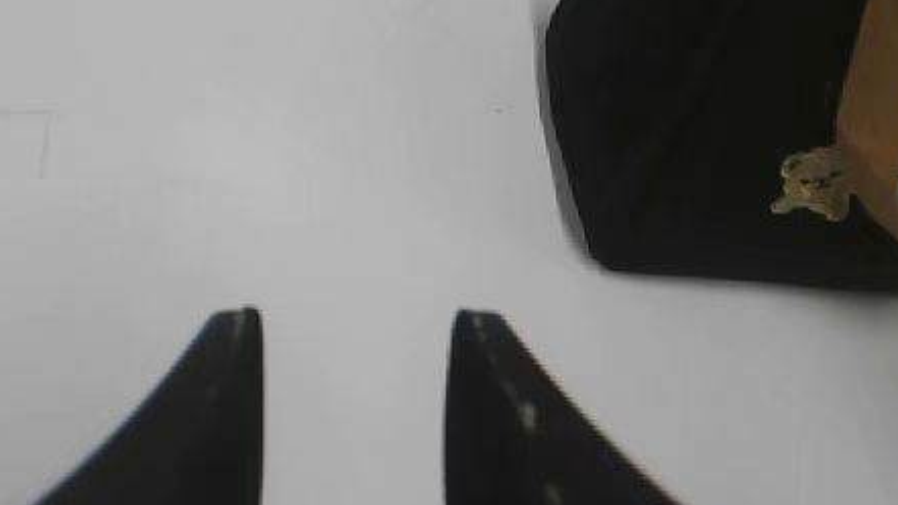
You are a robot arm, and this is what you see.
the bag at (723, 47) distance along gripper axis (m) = 0.253
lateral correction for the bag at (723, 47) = right
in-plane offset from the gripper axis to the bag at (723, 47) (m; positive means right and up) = (0.136, -0.032)
